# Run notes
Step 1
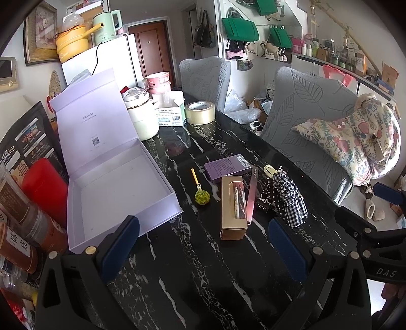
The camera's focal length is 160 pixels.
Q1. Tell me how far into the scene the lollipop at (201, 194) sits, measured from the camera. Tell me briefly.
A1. That's 27.0 centimetres.

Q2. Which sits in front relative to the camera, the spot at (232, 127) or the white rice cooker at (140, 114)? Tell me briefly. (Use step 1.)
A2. The white rice cooker at (140, 114) is the nearer one.

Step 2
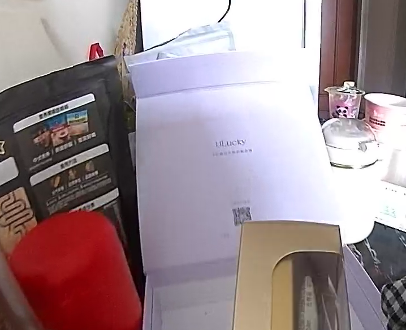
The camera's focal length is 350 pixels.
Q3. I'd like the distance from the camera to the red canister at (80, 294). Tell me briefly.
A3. I'd estimate 23.3 centimetres.

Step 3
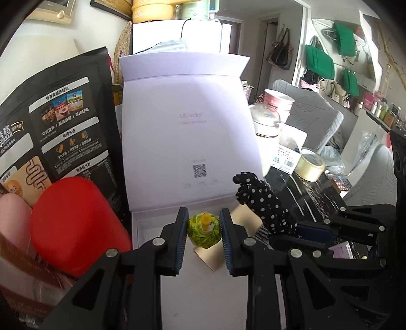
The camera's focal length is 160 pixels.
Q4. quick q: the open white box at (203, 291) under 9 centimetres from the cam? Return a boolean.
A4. false

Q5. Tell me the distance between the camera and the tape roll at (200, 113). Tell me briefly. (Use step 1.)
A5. Approximately 47.7 centimetres.

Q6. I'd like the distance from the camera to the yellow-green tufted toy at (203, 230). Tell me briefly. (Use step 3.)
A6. 9.9 centimetres from the camera.

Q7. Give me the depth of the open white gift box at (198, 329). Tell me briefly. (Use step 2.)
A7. Close to 33.4 centimetres.

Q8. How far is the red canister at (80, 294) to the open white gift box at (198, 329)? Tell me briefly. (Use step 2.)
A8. approx 15.5 centimetres

